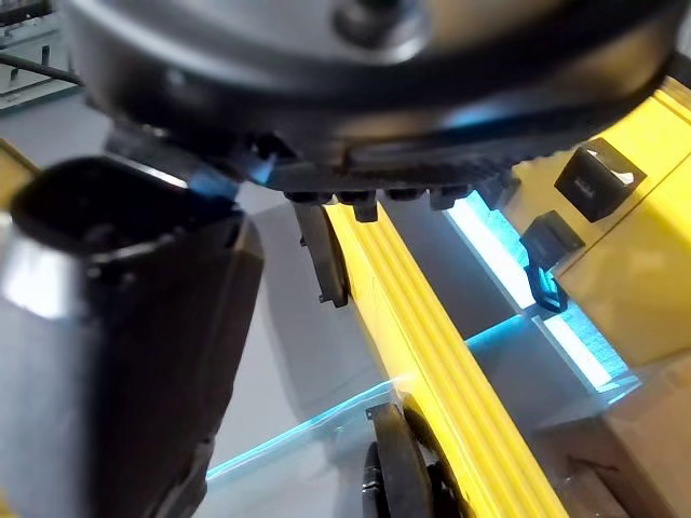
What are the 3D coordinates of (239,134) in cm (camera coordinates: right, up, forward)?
(-2.0, 2.2, 5.6)

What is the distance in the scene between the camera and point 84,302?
0.162 feet

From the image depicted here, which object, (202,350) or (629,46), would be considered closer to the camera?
(629,46)

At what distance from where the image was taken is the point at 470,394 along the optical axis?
25.3 cm

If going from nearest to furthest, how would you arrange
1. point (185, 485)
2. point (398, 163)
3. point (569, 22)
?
1. point (569, 22)
2. point (398, 163)
3. point (185, 485)

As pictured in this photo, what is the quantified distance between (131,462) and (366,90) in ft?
0.278

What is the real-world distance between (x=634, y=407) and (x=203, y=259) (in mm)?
573

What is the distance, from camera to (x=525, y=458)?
9.17 inches

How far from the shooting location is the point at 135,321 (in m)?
0.055

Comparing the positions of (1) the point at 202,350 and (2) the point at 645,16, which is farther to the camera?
(1) the point at 202,350

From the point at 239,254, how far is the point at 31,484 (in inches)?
2.33

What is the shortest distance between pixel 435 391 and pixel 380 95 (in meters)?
0.249

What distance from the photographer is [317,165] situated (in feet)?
0.213

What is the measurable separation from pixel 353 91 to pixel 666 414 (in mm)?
592

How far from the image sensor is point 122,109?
5.4 centimetres

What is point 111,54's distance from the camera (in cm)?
4.6

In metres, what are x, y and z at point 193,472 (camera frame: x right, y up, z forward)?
(-0.045, -0.059, 0.092)

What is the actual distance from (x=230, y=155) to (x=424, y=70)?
0.037 meters

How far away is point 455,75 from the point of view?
48mm

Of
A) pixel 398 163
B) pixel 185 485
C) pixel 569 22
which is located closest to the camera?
pixel 569 22

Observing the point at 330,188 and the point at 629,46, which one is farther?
the point at 330,188

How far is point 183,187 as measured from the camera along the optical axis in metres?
0.061

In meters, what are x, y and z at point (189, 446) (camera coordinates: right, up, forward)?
(-0.042, -0.047, 0.084)
